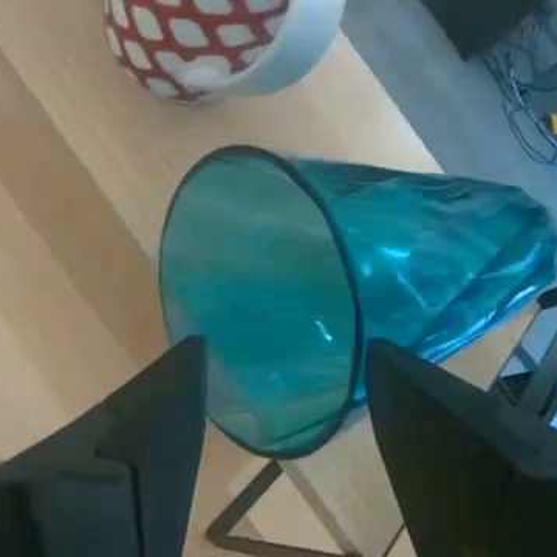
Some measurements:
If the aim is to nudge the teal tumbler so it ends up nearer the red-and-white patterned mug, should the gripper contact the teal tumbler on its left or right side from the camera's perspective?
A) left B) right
B)
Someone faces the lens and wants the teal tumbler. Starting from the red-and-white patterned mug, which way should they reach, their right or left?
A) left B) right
A)
